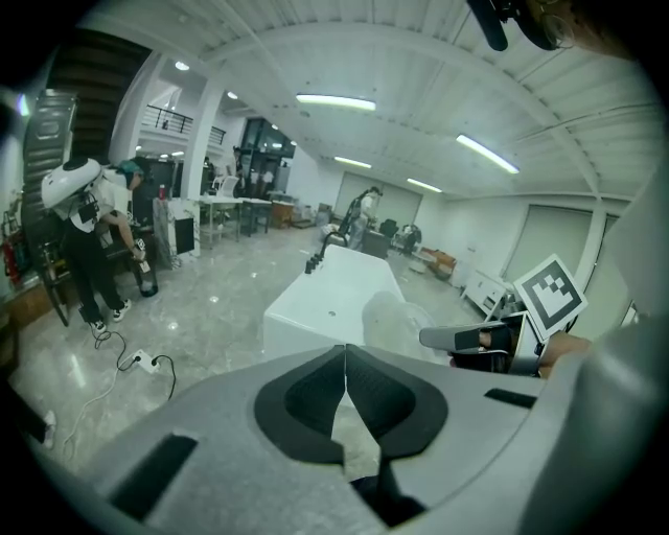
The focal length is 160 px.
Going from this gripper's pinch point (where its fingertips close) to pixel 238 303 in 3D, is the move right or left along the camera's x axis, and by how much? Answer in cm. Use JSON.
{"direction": "left", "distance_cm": 98.3}

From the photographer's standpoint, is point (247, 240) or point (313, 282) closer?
point (313, 282)

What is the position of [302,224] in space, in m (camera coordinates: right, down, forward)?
(-1.344, -1.608, 5.395)

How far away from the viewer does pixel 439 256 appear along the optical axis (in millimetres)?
4401

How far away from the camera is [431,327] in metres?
0.190

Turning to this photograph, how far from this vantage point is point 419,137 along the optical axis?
2.438 metres

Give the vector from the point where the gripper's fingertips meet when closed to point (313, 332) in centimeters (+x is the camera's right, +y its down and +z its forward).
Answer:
(-11.9, 20.0, 49.5)

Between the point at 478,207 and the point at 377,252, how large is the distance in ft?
12.413

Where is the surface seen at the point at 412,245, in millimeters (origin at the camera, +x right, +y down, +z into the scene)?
(2524, -869, 5292)

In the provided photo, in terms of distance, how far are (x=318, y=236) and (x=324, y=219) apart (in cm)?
122.3

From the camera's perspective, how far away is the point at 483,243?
327.2cm

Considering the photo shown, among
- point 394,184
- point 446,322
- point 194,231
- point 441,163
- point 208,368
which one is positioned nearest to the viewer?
point 208,368

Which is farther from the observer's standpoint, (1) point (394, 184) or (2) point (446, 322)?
(1) point (394, 184)

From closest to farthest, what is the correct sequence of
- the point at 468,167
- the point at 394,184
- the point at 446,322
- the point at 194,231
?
the point at 194,231, the point at 446,322, the point at 468,167, the point at 394,184

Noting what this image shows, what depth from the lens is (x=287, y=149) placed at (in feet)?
16.074

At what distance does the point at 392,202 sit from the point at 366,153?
5.974 ft

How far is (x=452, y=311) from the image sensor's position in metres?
2.507

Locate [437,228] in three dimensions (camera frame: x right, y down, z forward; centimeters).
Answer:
(340.2, -145.9, 500.5)

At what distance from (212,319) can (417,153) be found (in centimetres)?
478.1

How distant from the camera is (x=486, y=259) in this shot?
3.078m

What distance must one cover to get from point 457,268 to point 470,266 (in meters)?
0.411

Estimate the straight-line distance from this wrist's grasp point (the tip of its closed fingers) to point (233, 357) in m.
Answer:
1.192

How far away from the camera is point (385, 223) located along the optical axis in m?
4.007

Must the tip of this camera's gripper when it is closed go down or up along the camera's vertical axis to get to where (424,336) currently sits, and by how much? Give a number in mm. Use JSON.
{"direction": "down", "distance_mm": 36}

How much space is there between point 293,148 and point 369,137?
3238 mm

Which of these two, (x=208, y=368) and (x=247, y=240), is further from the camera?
(x=247, y=240)

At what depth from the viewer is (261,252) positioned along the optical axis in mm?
2568
